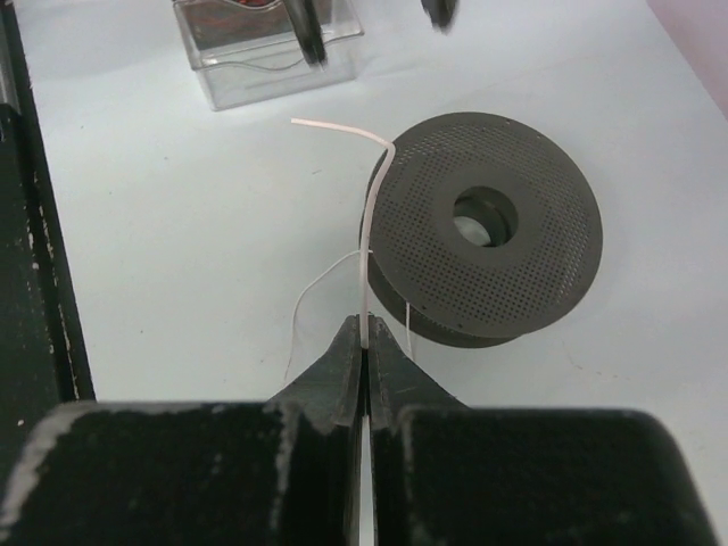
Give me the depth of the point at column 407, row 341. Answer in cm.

38.9 cm.

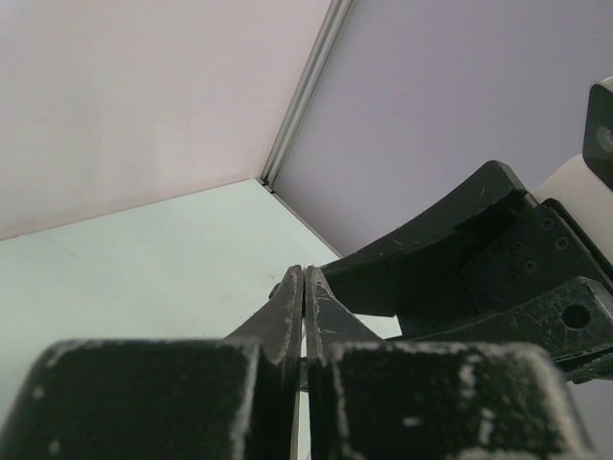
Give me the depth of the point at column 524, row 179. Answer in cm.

60.7 cm.

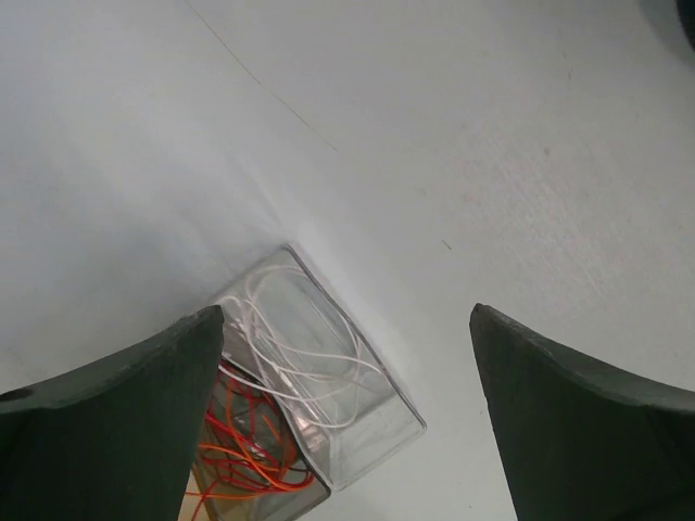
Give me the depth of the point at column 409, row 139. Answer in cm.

32.3 cm.

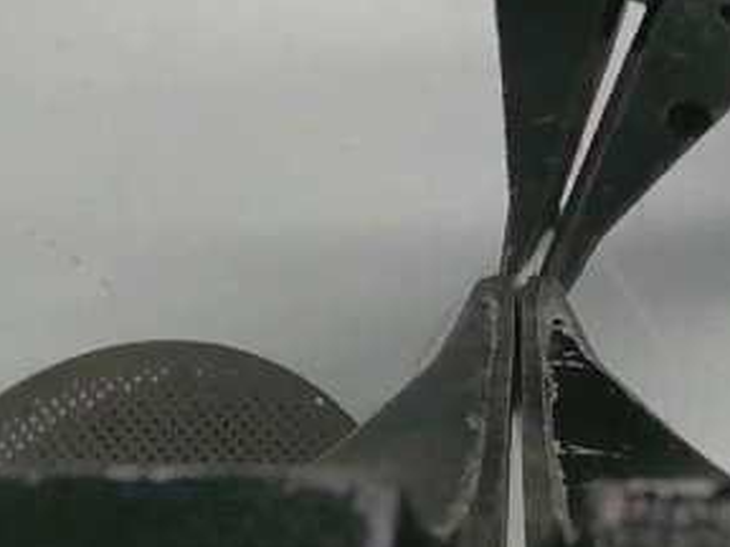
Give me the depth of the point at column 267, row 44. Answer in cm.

51.9 cm.

